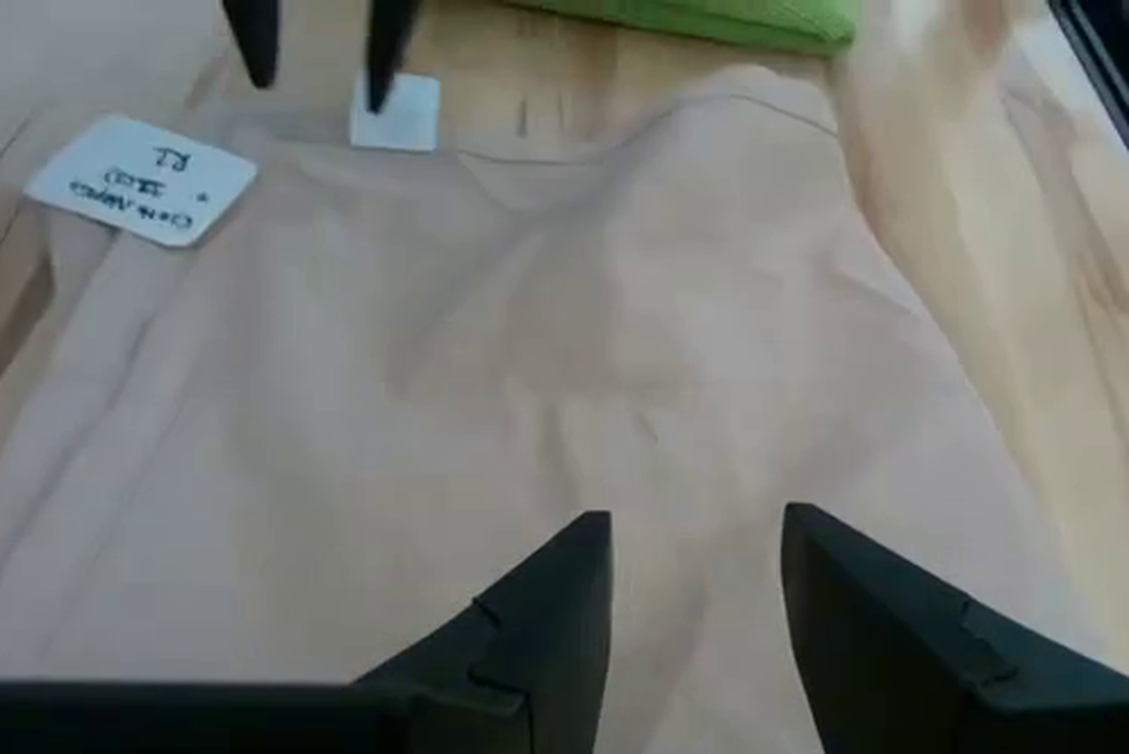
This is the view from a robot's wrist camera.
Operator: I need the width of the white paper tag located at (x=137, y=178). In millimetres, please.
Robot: 51 mm
